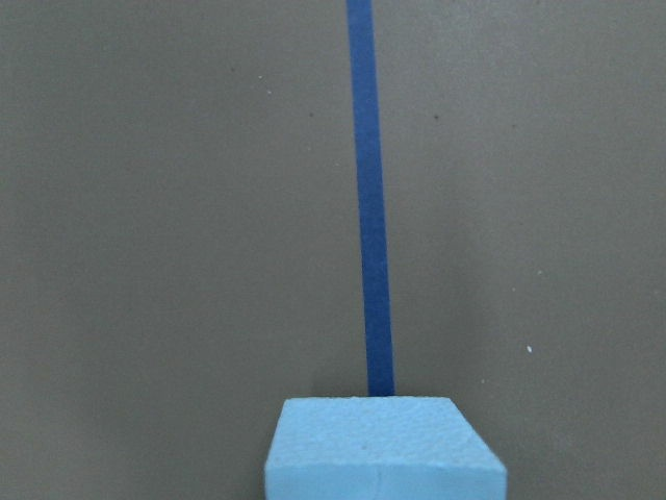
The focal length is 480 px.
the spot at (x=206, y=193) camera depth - 192 millimeters
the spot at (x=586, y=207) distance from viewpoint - 188 millimeters
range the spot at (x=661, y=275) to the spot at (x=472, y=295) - 73 millimeters
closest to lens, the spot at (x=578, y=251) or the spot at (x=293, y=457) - The spot at (x=293, y=457)
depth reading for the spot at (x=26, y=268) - 192 millimeters
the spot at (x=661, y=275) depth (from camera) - 185 millimeters
